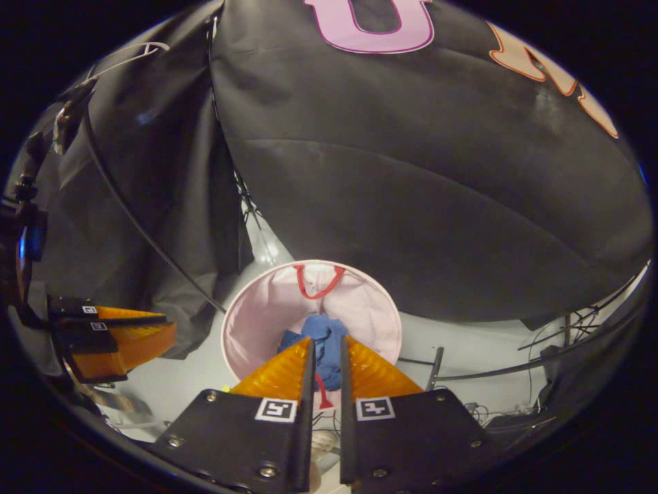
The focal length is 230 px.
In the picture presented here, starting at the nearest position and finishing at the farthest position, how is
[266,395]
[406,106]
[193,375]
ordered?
[266,395] → [406,106] → [193,375]

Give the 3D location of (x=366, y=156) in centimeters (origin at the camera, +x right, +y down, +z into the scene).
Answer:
(7.8, -21.3, 41.5)

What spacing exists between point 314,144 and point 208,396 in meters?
0.50

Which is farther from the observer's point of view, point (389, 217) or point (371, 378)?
point (389, 217)

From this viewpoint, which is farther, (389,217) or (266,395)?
(389,217)

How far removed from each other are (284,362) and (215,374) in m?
0.83

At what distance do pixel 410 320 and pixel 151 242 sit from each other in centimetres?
87.4

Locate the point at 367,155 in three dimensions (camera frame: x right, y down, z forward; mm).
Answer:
(79, -215, 412)

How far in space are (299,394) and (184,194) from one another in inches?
25.74

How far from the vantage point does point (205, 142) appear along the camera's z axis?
19.11 inches

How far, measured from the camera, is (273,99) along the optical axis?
397mm

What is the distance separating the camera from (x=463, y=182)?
35.2 cm

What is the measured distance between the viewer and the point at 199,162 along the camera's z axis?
0.49m

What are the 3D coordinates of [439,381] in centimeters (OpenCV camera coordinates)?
(39.9, 54.0, 56.6)

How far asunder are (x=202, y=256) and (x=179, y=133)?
1.473ft

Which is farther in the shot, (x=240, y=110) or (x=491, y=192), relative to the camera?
(x=240, y=110)

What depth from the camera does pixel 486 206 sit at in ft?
1.15

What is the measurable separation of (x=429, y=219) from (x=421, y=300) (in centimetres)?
36.8

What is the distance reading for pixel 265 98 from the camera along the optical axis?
1.311 feet

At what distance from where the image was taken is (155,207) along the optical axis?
47.0 centimetres

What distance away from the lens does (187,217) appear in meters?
0.55

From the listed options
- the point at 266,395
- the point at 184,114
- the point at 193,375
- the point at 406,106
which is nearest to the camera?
the point at 266,395

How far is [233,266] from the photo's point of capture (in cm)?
73.6
